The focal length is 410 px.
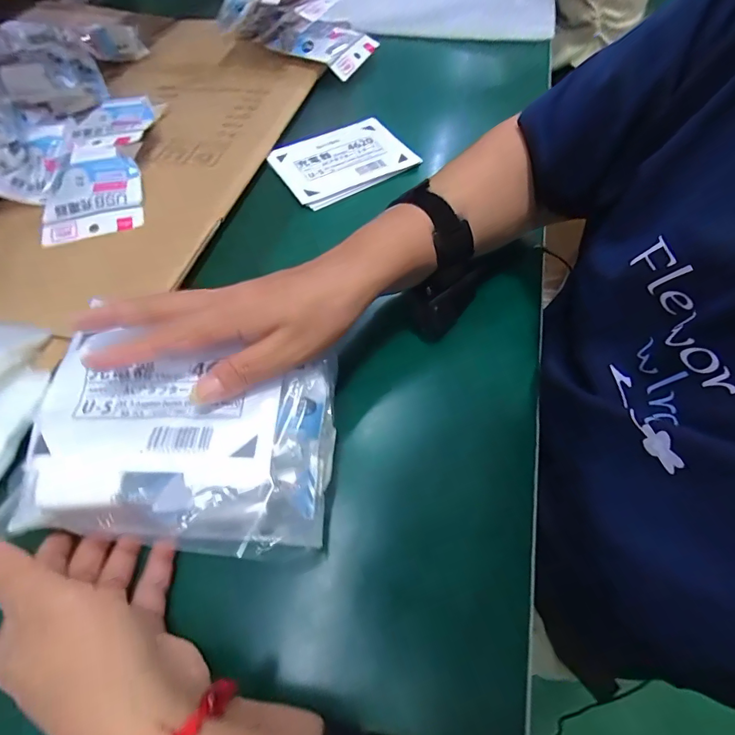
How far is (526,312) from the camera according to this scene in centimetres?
35.5

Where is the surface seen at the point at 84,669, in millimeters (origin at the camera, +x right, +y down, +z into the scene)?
(-107, 114, 154)

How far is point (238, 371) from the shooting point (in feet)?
0.762

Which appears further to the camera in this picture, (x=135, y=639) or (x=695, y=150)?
(x=695, y=150)

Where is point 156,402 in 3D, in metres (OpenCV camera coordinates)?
(-0.129, 0.021, 0.249)

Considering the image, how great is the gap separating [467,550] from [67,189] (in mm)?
501

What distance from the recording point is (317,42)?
1.802 feet

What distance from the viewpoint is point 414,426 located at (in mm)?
318

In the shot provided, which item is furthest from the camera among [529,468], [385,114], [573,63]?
[573,63]

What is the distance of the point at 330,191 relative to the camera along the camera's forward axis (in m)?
0.443

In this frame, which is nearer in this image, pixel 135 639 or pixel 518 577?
pixel 135 639

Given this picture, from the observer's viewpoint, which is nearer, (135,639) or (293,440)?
(135,639)

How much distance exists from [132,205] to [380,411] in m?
0.329

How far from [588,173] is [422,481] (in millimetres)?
241

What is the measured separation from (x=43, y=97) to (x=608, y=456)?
71.0 centimetres

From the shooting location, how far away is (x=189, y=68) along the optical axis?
581 mm

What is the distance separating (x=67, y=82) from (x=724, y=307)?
0.712 m

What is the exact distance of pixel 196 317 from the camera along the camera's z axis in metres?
0.237

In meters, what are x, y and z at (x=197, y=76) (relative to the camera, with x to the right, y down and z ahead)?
(-0.240, -0.410, 0.576)

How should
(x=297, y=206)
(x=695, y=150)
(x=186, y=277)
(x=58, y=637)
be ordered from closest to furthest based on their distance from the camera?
1. (x=58, y=637)
2. (x=695, y=150)
3. (x=186, y=277)
4. (x=297, y=206)

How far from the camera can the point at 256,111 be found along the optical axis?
51.0 centimetres

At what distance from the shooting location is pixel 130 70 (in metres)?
0.603

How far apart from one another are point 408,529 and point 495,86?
26.63 inches
